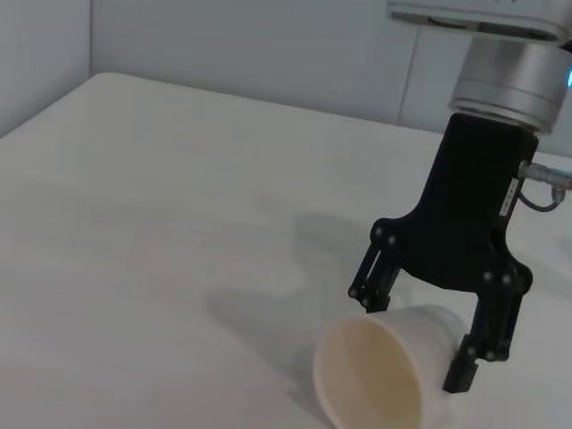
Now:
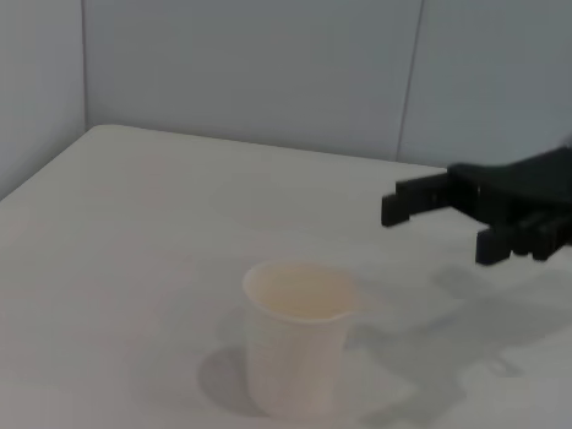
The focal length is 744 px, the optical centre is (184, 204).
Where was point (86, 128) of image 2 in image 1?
[90, 74]
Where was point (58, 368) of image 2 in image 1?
[51, 296]
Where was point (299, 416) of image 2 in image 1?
[283, 354]
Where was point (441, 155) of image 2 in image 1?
[440, 122]
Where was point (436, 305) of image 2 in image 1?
hidden
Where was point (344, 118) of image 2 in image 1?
[348, 78]
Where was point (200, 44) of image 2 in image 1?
out of view
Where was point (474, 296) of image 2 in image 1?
hidden
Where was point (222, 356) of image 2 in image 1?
[212, 295]
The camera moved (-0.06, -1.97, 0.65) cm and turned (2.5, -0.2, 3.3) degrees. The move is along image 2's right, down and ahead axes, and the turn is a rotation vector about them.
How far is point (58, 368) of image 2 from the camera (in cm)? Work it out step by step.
Match in image 1: (51, 296)
Lens distortion: small
Without the rotation = (51, 296) rotated by (-2.5, 0.2, -3.3) degrees = (59, 337)
Shift in y = 337 - 368 = -31 px
Pixels from centre = 337 - 204 = 133 px
Depth = (focal length * move down - pixels from centre * move ahead) / shift = (744 * (-1.97) - 133 * 0.65) / (-31) = (-1465.68 - 86.45) / (-31) = -1552.13 / (-31) = 50.1 cm
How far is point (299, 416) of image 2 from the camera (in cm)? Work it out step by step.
Match in image 1: (283, 354)
Lens distortion: small
Without the rotation = (283, 354) rotated by (-2.5, 0.2, -3.3) degrees = (296, 382)
Shift in y = 382 - 416 = -34 px
Pixels from centre = 382 - 204 = 178 px
Depth = (focal length * move down - pixels from centre * move ahead) / shift = (744 * (-1.97) - 178 * 0.65) / (-34) = (-1465.68 - 115.7) / (-34) = -1581.38 / (-34) = 46.5 cm
